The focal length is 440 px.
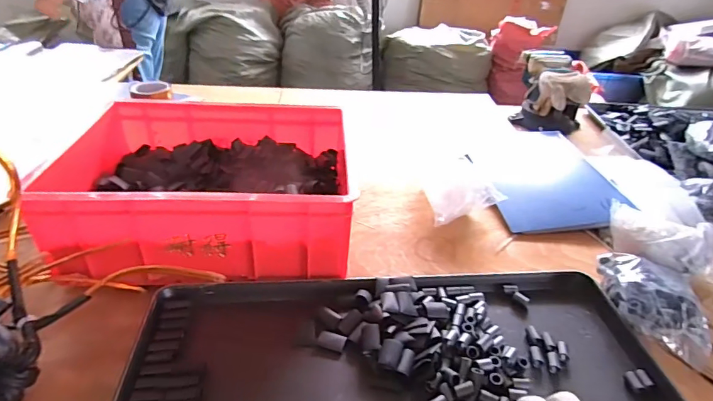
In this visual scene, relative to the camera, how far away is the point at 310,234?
0.562 meters

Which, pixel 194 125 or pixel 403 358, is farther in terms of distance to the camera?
pixel 194 125

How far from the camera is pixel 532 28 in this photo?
233.6 cm

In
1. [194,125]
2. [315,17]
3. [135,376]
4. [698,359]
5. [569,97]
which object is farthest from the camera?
[315,17]

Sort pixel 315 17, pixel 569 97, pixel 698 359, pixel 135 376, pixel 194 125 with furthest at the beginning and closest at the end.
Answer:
1. pixel 315 17
2. pixel 569 97
3. pixel 194 125
4. pixel 698 359
5. pixel 135 376

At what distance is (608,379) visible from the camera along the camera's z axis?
1.692 feet

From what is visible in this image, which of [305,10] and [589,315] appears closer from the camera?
[589,315]

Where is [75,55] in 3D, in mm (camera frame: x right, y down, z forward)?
(-941, -486, 1475)

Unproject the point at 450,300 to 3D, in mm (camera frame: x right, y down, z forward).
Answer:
(126, 134, 590)

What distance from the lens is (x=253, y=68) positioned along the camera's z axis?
2338 millimetres

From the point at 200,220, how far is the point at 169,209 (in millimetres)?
39

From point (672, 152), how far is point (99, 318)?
1.083m

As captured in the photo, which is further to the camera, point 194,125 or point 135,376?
point 194,125

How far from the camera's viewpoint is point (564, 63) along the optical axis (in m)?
1.105

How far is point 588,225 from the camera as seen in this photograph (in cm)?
74.7

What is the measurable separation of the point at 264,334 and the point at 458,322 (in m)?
0.240

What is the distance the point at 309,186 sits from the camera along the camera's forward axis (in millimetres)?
690

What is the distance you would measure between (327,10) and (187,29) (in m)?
0.721

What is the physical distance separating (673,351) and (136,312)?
26.24 inches

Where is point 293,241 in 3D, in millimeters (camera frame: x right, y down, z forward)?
(-81, 53, 569)

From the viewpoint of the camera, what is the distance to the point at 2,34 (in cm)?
223.4

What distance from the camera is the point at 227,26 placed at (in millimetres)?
2207

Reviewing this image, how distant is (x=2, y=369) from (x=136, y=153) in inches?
16.24
